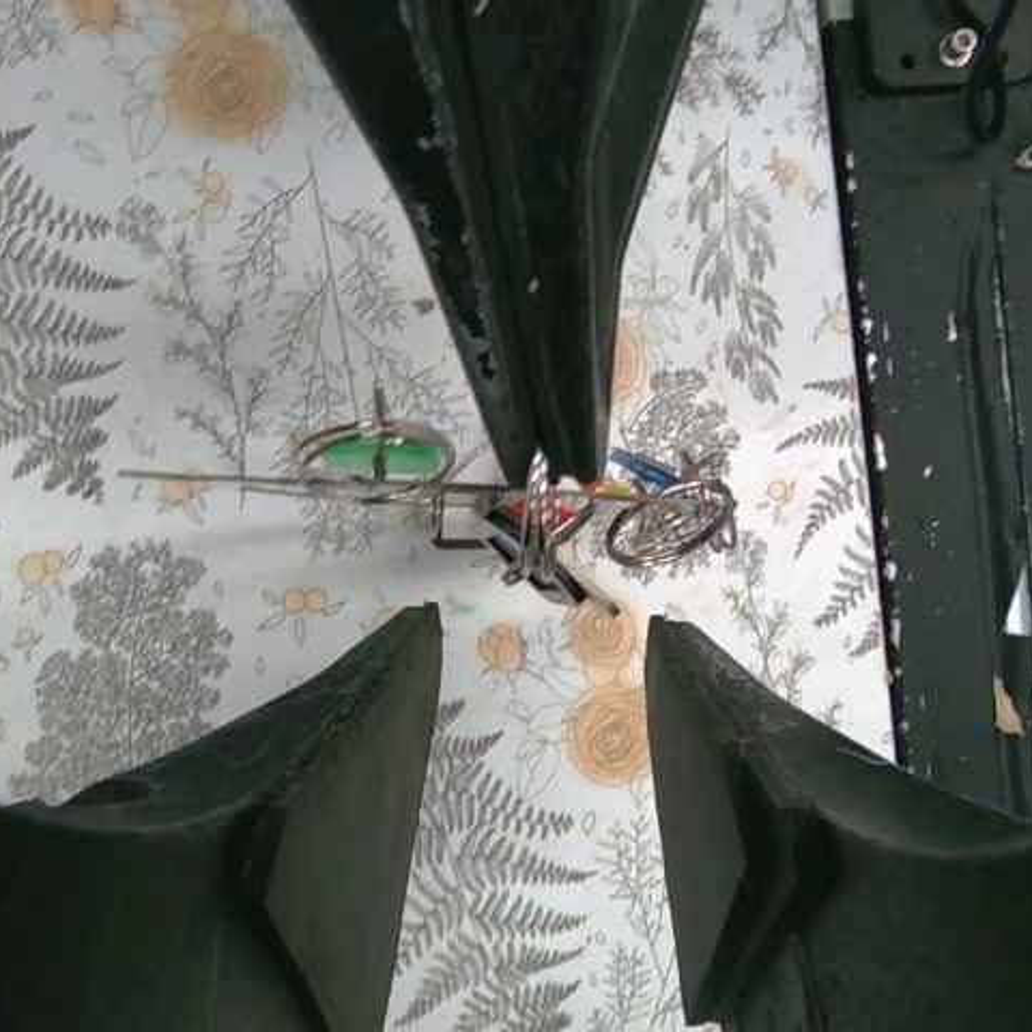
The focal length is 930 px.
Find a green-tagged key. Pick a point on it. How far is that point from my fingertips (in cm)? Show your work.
Where the fingertips would meet: at (534, 642), depth ≈ 14.9 cm
Green-tagged key: at (413, 456), depth ≈ 35.5 cm
Forward = object depth − fingertip depth = 35.5 − 14.9 = 20.6 cm
Right of the fingertips ≈ -4.9 cm
Down from the fingertips ≈ -4.5 cm
Straight-line distance = √(forward² + right² + down²) = √(20.6² + (-4.9)² + (-4.5)²) = 21.6 cm
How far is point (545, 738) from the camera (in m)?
0.361
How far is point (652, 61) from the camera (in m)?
0.115
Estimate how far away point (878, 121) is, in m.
0.374
